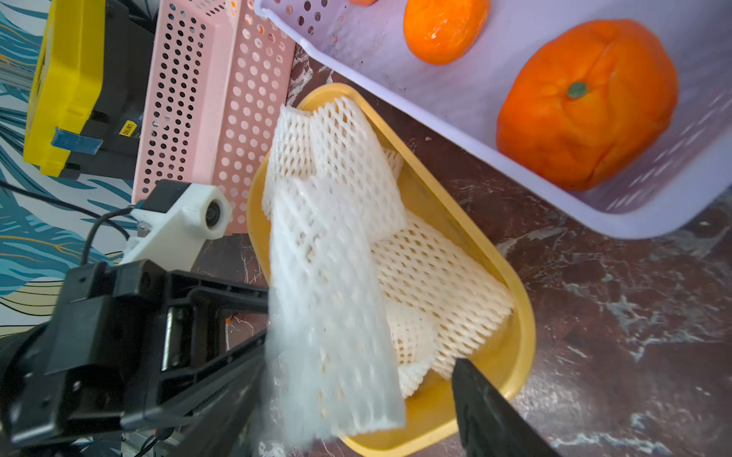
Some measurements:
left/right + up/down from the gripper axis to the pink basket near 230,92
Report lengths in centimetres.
left: 14.2 centimetres; up: 8.3 centimetres
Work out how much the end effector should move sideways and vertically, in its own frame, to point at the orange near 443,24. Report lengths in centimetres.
right: 5.9 centimetres; up: 12.6 centimetres
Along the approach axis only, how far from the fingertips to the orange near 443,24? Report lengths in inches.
around 6.4 inches
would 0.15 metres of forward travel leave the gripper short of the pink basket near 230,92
yep
